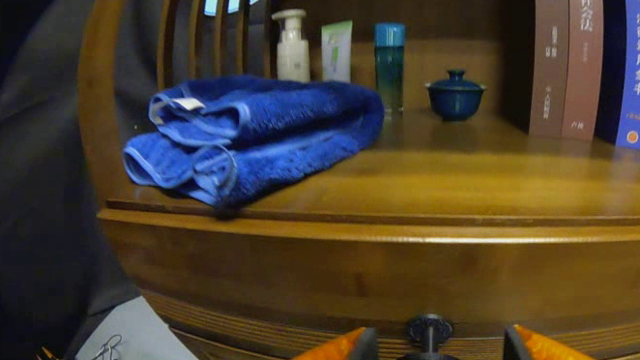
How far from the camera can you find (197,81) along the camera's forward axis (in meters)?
0.29

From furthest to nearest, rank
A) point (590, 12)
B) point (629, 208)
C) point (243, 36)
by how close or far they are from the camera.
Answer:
1. point (243, 36)
2. point (590, 12)
3. point (629, 208)

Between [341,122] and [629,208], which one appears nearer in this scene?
[629,208]

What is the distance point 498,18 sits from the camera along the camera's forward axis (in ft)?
1.17

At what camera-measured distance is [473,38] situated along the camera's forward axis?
1.254 ft

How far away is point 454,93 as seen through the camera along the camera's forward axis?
0.31 metres

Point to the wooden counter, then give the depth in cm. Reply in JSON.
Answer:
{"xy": [493, 180], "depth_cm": 16.8}

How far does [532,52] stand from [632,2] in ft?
0.46

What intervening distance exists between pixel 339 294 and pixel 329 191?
0.221ft

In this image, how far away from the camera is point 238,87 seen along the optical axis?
30.2 centimetres

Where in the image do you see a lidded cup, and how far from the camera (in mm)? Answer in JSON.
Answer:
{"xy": [454, 94], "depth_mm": 312}

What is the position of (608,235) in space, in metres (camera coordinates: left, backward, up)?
(-0.124, -0.094, -0.027)

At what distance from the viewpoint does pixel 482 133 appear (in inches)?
11.23

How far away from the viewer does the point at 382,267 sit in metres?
0.13

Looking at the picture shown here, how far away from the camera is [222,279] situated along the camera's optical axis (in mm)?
171

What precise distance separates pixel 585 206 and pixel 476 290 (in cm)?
7.8

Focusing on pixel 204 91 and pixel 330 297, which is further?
pixel 204 91

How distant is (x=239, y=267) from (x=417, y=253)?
0.10 m

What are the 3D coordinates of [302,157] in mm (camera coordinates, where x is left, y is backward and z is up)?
(12, -203, 16)

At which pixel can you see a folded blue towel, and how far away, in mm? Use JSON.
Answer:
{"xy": [251, 138], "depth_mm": 193}
